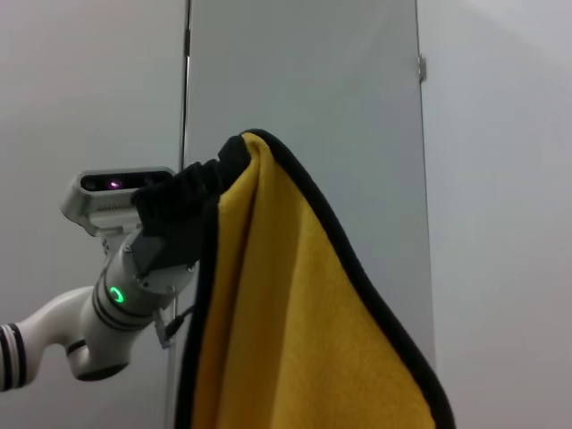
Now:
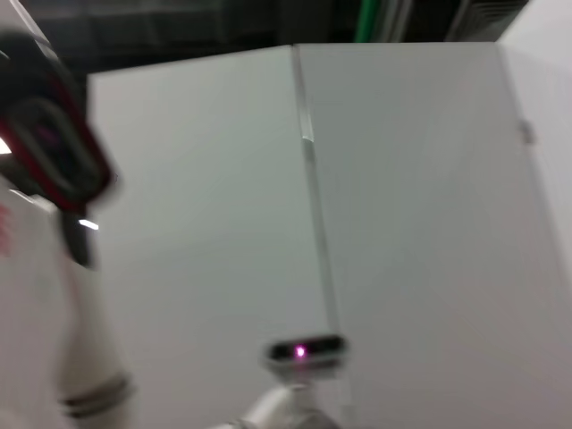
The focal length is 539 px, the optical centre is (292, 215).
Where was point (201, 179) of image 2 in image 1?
[49, 53]
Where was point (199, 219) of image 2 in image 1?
[40, 100]
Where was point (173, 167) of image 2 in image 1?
[16, 34]
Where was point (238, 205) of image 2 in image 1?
[91, 91]
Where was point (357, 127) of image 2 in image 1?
[243, 28]
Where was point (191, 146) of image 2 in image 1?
[43, 13]
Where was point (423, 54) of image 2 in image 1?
out of view
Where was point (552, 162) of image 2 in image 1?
[437, 102]
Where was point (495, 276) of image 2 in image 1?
[362, 210]
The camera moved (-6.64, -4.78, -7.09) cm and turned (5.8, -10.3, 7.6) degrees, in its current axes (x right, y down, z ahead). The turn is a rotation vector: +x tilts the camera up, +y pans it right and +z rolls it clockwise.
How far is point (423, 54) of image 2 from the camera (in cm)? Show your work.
In image 1: out of view, so can't triangulate
Depth ~ 103.5 cm
